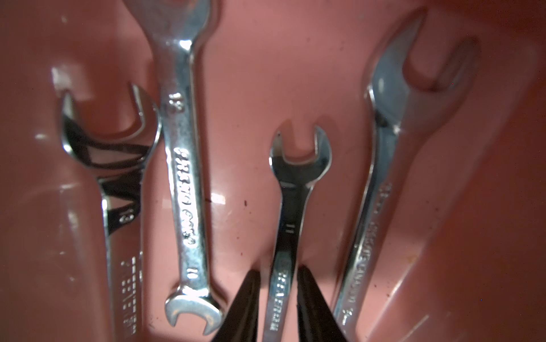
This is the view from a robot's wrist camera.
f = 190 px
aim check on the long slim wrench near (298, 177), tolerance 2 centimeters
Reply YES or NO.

NO

